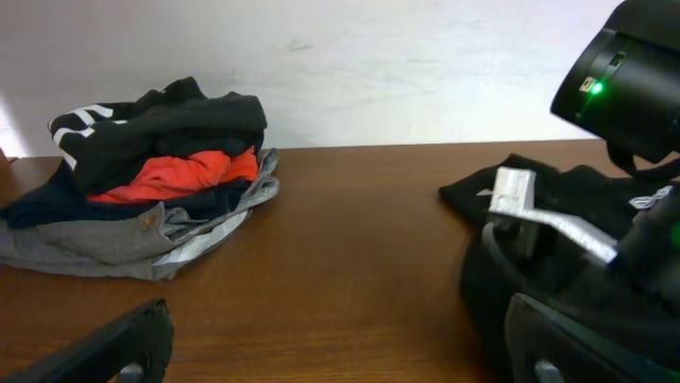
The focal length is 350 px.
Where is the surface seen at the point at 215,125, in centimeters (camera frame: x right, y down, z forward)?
(-14.2, -7.6, 38.7)

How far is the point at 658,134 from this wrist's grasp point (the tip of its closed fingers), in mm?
177

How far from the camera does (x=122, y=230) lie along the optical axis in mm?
338

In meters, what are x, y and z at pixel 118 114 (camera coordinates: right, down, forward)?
(-0.285, -0.100, 0.438)

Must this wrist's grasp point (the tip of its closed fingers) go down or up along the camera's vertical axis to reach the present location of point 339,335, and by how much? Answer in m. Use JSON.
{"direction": "down", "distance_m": 0.085}

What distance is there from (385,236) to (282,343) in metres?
0.170

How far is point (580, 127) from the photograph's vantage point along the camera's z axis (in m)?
0.189

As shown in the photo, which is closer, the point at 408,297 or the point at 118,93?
the point at 408,297

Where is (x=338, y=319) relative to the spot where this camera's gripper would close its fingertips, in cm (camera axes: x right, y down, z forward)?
(-0.1, 7.6, 20.3)

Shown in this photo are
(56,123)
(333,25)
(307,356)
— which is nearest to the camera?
(307,356)

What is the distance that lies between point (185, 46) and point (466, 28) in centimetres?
44.0

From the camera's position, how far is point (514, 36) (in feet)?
1.773

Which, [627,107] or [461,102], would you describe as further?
[461,102]

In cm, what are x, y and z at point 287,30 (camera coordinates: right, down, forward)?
(-8.3, -24.9, 52.8)

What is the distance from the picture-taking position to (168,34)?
52.7cm

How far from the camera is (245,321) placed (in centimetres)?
29.9

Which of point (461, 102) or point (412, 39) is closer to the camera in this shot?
point (412, 39)

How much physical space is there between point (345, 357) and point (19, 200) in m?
0.395

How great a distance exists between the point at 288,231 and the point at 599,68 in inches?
12.83

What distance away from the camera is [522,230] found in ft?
0.725

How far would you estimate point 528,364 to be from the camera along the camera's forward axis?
84mm

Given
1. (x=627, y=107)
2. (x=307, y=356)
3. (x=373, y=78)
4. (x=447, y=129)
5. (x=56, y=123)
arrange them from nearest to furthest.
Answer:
1. (x=627, y=107)
2. (x=307, y=356)
3. (x=56, y=123)
4. (x=373, y=78)
5. (x=447, y=129)

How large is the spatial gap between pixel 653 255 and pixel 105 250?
16.37 inches

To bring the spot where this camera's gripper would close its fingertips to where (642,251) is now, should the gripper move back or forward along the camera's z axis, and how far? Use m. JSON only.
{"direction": "forward", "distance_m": 0.077}

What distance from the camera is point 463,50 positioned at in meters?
0.549

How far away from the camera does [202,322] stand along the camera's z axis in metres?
0.298

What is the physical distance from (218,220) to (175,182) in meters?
0.061
